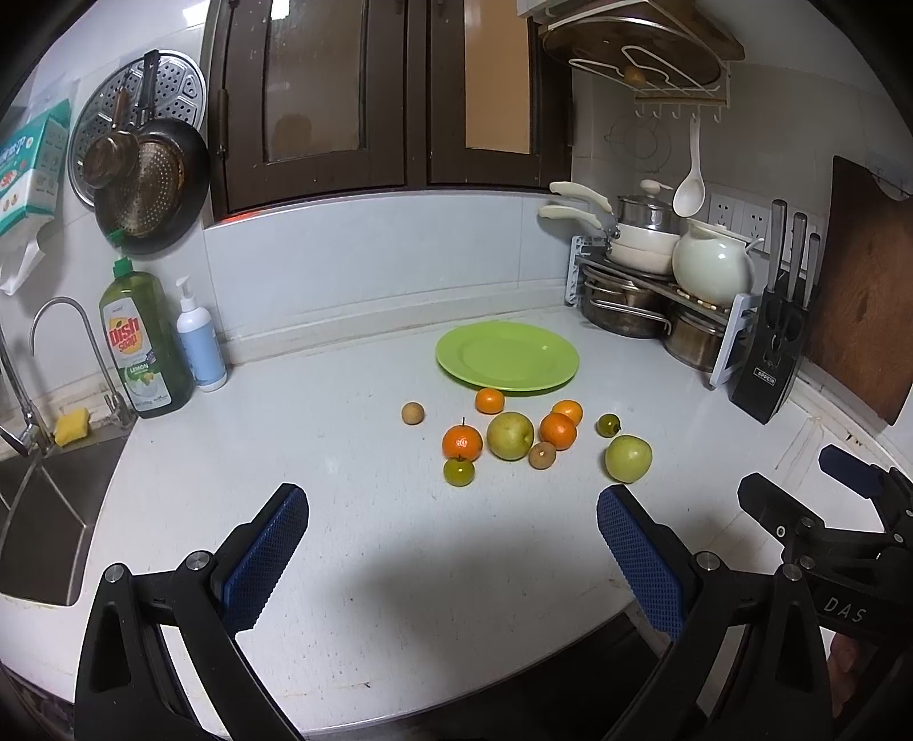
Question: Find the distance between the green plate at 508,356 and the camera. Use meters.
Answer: 0.547 meters, roughly.

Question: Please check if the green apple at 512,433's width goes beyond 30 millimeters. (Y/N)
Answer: Y.

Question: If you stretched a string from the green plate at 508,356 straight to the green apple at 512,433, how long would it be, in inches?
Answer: Roughly 9.0 inches in a straight line.

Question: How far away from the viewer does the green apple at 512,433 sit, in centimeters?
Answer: About 34.0 centimeters from the camera.

